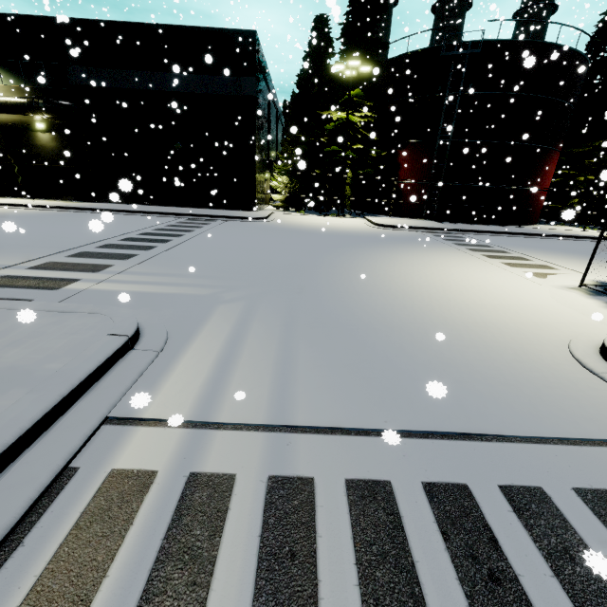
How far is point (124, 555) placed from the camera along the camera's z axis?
2123 mm

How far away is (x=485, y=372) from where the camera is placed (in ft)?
14.8

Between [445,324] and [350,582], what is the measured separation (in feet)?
16.1

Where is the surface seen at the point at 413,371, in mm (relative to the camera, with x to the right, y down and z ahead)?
(1607, 986, 4414)

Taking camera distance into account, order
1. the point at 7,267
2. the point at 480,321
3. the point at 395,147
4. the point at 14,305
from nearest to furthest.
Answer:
the point at 14,305, the point at 480,321, the point at 7,267, the point at 395,147

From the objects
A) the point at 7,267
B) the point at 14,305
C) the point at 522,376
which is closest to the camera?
the point at 522,376

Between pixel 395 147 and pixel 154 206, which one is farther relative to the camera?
pixel 395 147

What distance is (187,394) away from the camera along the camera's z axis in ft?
12.0

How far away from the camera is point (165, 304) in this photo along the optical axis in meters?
6.18

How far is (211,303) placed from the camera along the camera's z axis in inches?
253

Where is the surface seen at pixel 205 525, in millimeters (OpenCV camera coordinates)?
(-754, 1708, 2330)

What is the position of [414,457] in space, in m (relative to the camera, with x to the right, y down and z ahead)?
(1.11, 1.54, 3.03)

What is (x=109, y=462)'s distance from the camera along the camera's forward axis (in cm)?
279

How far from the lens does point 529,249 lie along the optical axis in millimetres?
15195

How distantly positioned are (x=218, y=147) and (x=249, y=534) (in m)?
23.9

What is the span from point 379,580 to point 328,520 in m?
0.50

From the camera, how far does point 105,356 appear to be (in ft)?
12.6

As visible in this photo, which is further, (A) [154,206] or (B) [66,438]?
(A) [154,206]

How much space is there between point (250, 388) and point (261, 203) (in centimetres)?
2559

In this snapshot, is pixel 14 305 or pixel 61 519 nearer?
pixel 61 519

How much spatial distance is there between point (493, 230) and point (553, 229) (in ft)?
28.9

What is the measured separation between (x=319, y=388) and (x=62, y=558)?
2702 millimetres

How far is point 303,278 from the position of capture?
8.45m
